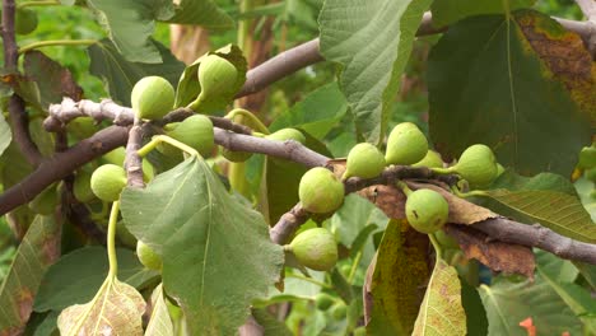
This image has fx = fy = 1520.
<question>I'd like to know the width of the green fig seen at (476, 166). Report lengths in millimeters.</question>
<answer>~30 mm</answer>
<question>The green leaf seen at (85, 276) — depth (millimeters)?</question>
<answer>~1302 mm</answer>
